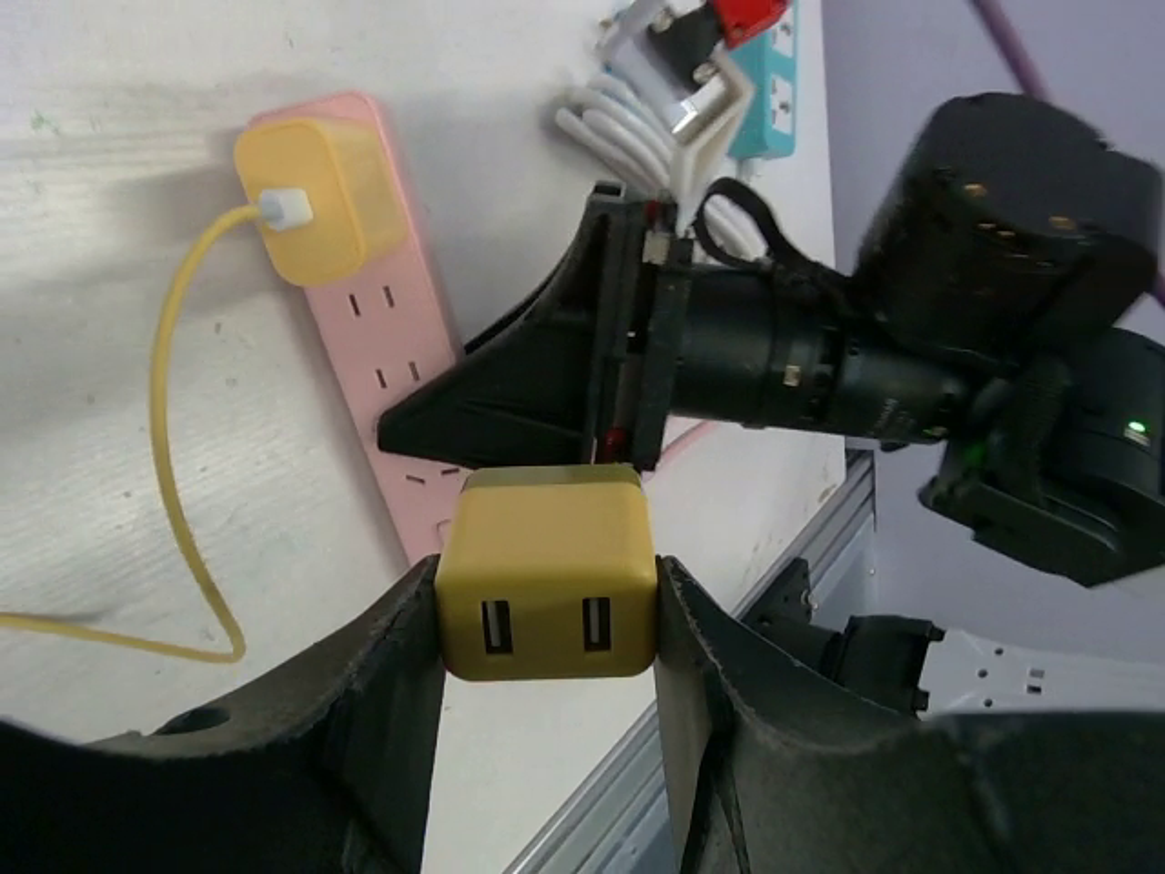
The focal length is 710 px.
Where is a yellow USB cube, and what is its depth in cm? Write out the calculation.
Position in the image: (548, 583)
Opposite edges: (437, 576), (655, 570)
Size in the image = sqrt((655 - 437)^2 + (576 - 570)^2) = 218 px
Real size: about 3.8 cm
Depth = focal length * real size / size in the image = 710 * 3.8 / 218 = 12.4 cm
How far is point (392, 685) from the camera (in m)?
0.096
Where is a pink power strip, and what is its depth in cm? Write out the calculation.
Position in the image: (386, 328)
Opposite edges: (322, 343), (444, 304)
Size in the image = sqrt((444 - 322)^2 + (343 - 304)^2) = 128 px
Real size: about 4.7 cm
Depth = focal length * real size / size in the image = 710 * 4.7 / 128 = 26.1 cm
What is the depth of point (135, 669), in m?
0.227
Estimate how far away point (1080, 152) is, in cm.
18.5
